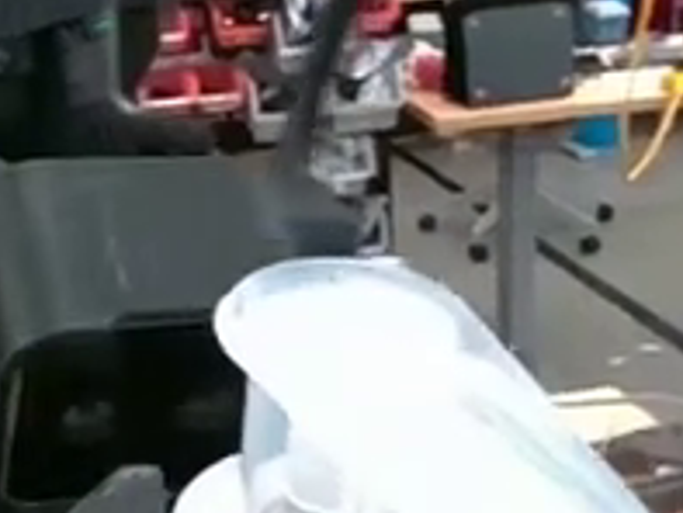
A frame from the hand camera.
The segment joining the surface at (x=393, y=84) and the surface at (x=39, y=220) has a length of 2.21 metres.
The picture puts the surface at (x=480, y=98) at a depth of 2.38 metres.
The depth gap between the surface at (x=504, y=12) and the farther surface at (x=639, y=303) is 1.14 metres.
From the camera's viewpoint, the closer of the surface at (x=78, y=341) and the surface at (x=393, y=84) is the surface at (x=78, y=341).
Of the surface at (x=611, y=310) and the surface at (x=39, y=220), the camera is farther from the surface at (x=611, y=310).
